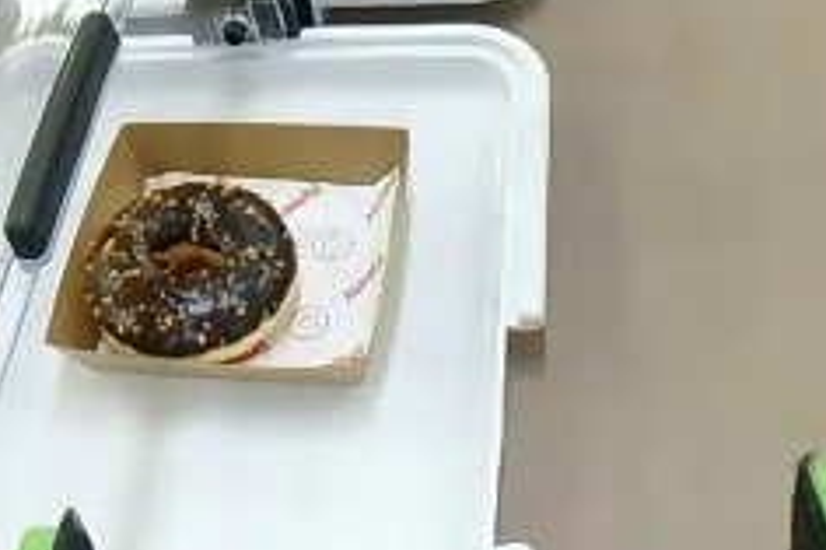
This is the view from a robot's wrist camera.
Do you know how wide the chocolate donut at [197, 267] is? 9 cm
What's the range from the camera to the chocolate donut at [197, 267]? 55 cm
